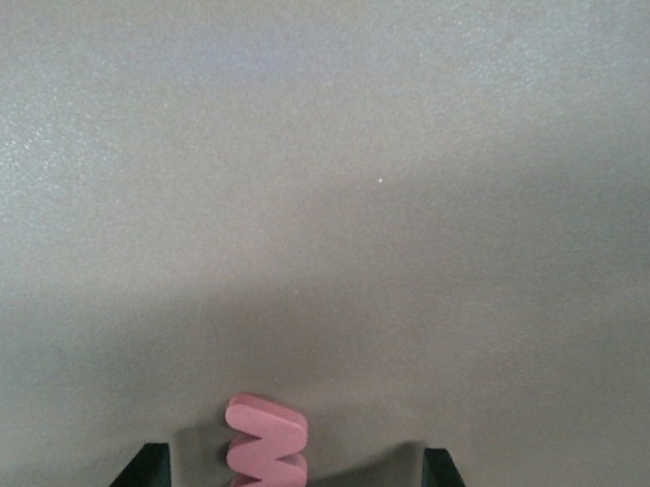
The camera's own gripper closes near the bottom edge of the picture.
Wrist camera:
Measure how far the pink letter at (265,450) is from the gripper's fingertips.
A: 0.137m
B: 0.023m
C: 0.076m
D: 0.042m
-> B
